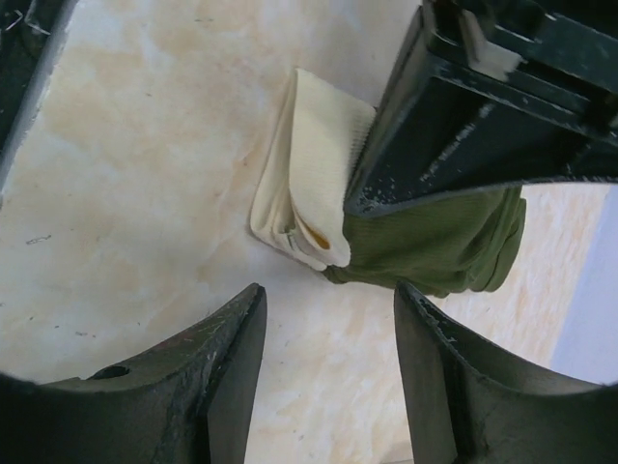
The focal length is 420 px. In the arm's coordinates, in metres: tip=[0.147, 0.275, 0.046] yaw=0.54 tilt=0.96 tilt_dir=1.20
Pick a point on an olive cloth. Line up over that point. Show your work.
Olive cloth: at (441, 246)
Where the gripper would land: (263, 264)
Gap right in the image ~ 0.082 m
Gap up in the image ~ -0.006 m (measured parallel to the ground, though from here the point appears above the landing spot)
Image right, in the arm's axes = (cos(yaw), sin(yaw)) = (cos(0.54), sin(0.54)) = (0.858, 0.514)
Image up, in the arm's axes = (-sin(yaw), cos(yaw)) = (-0.514, 0.858)
Move = gap right * image right + gap up * image up = 0.082 * (0.858, 0.514) + (-0.006) * (-0.514, 0.858) = (0.073, 0.037) m
New position = tip + move = (0.147, 0.275) + (0.073, 0.037) = (0.220, 0.312) m
Length of the move = sqrt(0.073**2 + 0.037**2) = 0.082 m
Lined up before moving (within 0.02 m)? 0.082 >= 0.02, so no
